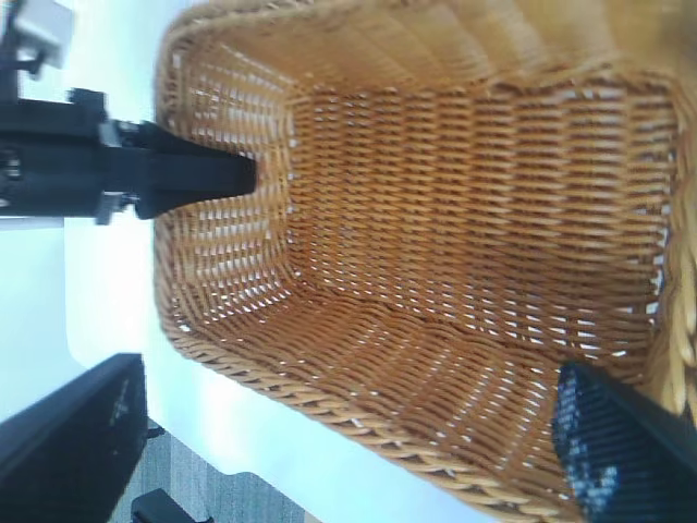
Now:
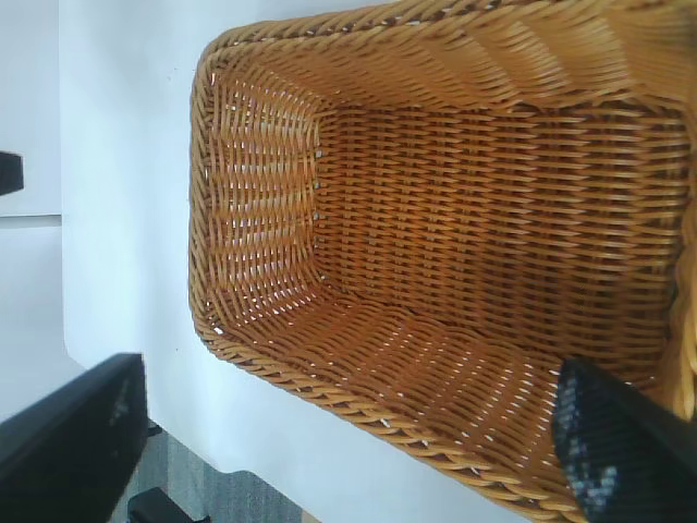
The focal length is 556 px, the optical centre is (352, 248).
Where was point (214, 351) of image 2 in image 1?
[179, 349]
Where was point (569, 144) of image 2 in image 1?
[550, 126]
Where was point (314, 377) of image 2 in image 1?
[283, 375]
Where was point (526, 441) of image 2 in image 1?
[506, 442]
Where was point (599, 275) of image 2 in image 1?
[583, 265]
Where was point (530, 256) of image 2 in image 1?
[511, 247]
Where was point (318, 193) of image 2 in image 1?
[292, 185]
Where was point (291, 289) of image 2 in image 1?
[263, 285]
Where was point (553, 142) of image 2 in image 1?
[534, 124]
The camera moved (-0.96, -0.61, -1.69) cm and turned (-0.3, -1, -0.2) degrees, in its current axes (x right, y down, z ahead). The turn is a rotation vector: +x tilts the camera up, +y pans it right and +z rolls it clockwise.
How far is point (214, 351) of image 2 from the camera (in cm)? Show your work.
Match in image 1: (179, 349)
Lens distortion: small
With the camera's turn undone = (179, 349) rotated by (0.3, 1, 0.2) degrees = (189, 345)
Shift in x = 189 - 214 = -25 px
Pixels from centre = 189 - 352 = -163 px
Depth = (focal length * move right - pixels from centre * move ahead) / shift = (556 * (-0.96) - (-163) * (-1.69)) / (-25) = (-533.76 - 275.47) / (-25) = -809.23 / (-25) = 32.4 cm
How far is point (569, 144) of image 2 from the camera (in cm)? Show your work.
Match in image 1: (550, 126)
Lens distortion: small
With the camera's turn undone = (550, 126) rotated by (0.3, 1, 0.2) degrees = (562, 123)
Shift in y = 123 - 144 = -21 px
Pixels from centre = 123 - 248 = -125 px
Depth = (focal length * move down - pixels from centre * move ahead) / shift = (556 * (-0.61) - (-125) * (-1.69)) / (-21) = (-339.16 - 211.25) / (-21) = -550.41 / (-21) = 26.2 cm
